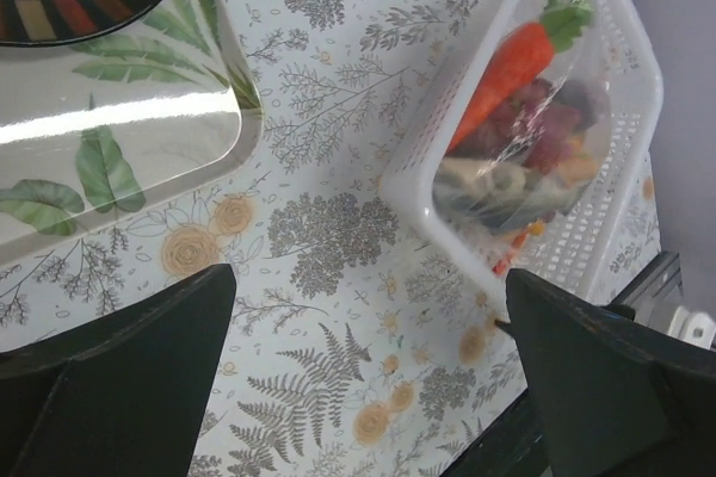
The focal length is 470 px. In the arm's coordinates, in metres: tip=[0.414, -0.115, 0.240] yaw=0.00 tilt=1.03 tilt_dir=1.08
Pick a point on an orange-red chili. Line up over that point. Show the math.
Orange-red chili: at (507, 68)
Spot straight below the gripper: (176, 242)
Offset right in the picture ≈ 0.233 m
Offset up in the picture ≈ 0.140 m
Picture right, in the arm's axes = (cos(yaw), sin(yaw)) = (cos(0.00), sin(0.00)) = (1.000, 0.000)
Picture up, in the arm's axes = (-sin(yaw), cos(yaw)) = (0.000, 1.000)
Move = offset right × picture right + offset up × picture up = 0.233 × (1.000, 0.000) + 0.140 × (0.000, 1.000) = (0.233, 0.140) m
New position = tip + move = (0.414, -0.115) + (0.233, 0.140) = (0.647, 0.025) m
Length of the move = √(0.233² + 0.140²) = 0.272 m
Already lined up (within 0.02 m)? 0.272 ≥ 0.02, so no
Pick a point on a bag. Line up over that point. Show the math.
Bag: at (526, 134)
Spot straight below the gripper: (176, 242)
Offset right in the picture ≈ 0.262 m
Offset up in the picture ≈ 0.090 m
Picture right, in the arm's axes = (cos(yaw), sin(yaw)) = (cos(0.00), sin(0.00)) = (1.000, 0.000)
Picture up, in the arm's axes = (-sin(yaw), cos(yaw)) = (0.000, 1.000)
Move = offset right × picture right + offset up × picture up = 0.262 × (1.000, 0.000) + 0.090 × (0.000, 1.000) = (0.262, 0.090) m
New position = tip + move = (0.414, -0.115) + (0.262, 0.090) = (0.676, -0.025) m
Length of the move = √(0.262² + 0.090²) = 0.277 m
Already lined up (within 0.02 m)? 0.277 ≥ 0.02, so no
